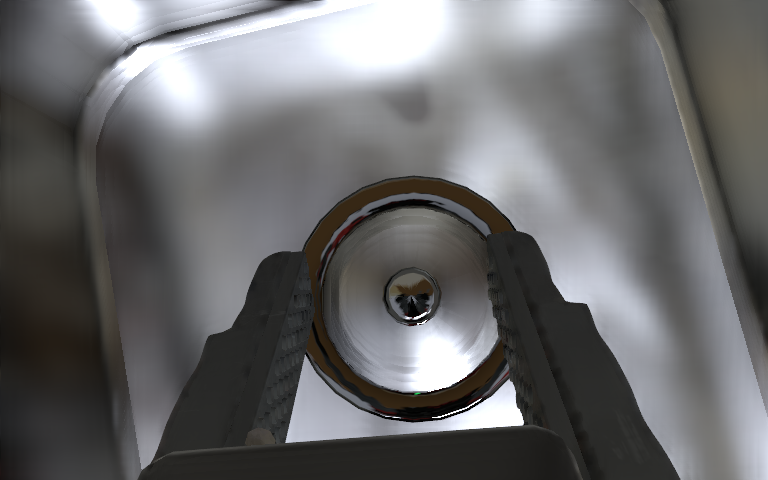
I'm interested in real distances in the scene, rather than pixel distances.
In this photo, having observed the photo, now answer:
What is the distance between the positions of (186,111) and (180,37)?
3.0 centimetres

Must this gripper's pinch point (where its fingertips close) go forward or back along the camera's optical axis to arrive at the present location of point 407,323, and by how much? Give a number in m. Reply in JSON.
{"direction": "forward", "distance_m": 0.064}

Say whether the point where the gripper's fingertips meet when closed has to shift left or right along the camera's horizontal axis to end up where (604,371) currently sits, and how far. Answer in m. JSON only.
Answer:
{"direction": "right", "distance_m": 0.031}

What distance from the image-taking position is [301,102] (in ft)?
0.889

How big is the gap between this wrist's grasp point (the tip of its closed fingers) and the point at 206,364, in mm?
60

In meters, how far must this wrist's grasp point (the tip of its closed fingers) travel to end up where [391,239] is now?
0.086

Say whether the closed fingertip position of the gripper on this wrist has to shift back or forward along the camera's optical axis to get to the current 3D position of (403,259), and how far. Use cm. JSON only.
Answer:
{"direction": "forward", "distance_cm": 8.4}

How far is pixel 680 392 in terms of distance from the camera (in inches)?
9.71

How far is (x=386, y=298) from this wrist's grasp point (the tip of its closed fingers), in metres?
0.065

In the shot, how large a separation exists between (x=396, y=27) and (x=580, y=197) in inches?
3.84

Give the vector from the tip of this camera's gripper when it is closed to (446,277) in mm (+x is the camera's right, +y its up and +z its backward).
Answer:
(19, -6, -82)

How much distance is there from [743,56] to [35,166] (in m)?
0.243

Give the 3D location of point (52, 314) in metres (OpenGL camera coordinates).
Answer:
(-0.113, -0.025, -0.235)

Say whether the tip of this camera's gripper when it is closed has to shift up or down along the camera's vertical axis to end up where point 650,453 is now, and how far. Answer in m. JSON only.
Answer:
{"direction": "down", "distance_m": 0.020}

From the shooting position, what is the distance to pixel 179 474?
48mm

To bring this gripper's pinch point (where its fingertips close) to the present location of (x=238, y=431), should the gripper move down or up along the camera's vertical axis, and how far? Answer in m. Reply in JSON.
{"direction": "down", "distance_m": 0.021}

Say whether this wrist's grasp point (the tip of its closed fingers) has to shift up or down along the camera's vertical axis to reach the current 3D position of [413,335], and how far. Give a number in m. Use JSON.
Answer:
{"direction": "down", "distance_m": 0.026}

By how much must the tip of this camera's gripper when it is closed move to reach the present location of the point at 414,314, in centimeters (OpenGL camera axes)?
(0.7, -1.7, -6.2)

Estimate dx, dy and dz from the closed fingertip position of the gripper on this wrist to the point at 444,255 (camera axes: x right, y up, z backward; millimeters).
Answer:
(18, 2, -83)

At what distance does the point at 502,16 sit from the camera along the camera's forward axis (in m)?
0.270
